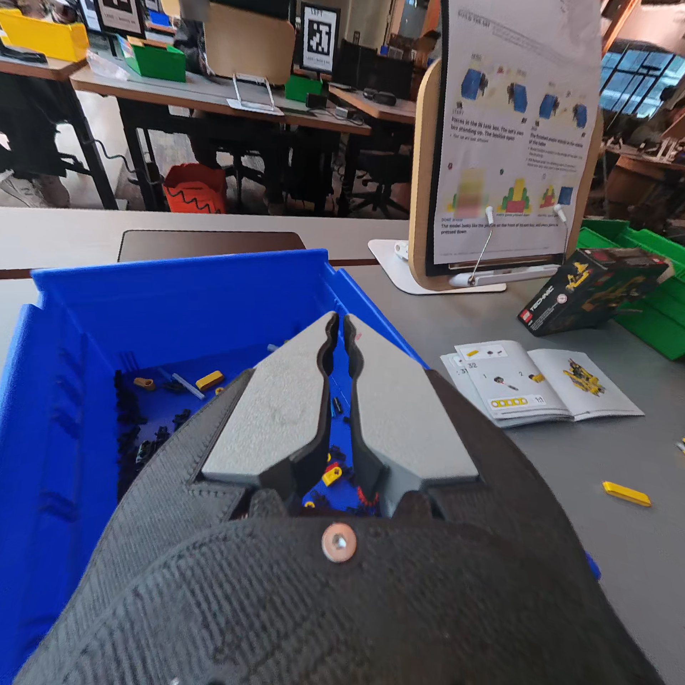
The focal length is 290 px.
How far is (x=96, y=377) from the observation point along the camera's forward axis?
21.3 cm

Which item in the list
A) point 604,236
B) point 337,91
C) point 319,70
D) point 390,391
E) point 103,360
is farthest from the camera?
point 319,70

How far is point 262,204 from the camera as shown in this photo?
223.9cm

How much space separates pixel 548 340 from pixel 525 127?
0.280 meters

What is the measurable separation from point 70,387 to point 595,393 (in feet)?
1.656

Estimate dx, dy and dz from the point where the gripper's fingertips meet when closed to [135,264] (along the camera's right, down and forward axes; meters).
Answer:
(-0.150, -0.041, 0.056)

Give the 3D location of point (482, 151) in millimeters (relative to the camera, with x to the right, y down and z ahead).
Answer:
(159, -216, 325)

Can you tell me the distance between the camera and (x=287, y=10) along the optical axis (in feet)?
3.533

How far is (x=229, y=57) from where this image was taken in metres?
1.168

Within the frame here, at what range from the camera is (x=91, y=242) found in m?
0.380

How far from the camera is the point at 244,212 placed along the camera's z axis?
210.3 cm

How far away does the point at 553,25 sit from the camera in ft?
1.099

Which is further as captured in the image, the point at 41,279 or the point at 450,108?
the point at 450,108

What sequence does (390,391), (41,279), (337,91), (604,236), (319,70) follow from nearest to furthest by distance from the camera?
(390,391), (41,279), (604,236), (337,91), (319,70)

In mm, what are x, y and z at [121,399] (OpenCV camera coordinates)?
(-181, 47, 236)

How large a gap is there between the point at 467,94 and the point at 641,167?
3866 mm

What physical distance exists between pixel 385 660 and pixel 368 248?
52.9cm

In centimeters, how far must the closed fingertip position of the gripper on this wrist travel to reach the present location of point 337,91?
222.1

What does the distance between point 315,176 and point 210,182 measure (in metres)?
0.701

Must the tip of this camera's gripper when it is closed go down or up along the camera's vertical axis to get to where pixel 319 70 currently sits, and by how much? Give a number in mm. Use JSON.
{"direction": "up", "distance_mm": 1852}

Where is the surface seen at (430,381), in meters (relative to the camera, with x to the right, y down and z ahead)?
(0.028, 0.012, 0.090)

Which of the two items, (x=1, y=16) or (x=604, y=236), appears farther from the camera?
(x=1, y=16)

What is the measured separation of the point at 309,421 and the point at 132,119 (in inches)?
72.55

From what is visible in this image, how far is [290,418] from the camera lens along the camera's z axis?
7.8cm

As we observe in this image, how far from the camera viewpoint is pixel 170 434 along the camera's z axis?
0.743 ft

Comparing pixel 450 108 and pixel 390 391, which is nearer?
pixel 390 391

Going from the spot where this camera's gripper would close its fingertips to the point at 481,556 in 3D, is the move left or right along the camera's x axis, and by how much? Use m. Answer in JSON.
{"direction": "right", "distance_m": 0.024}
